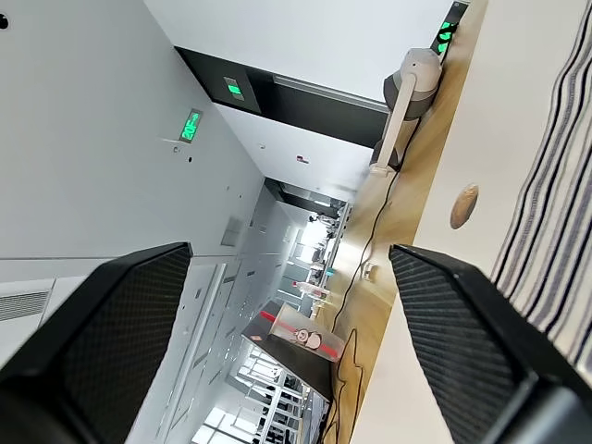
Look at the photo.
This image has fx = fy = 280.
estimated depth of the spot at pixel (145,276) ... 0.071 m
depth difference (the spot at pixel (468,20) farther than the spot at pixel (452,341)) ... 0.452 m
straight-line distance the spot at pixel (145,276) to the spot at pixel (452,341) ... 0.076 m
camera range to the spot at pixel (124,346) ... 0.064 m
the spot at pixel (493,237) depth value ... 0.216 m
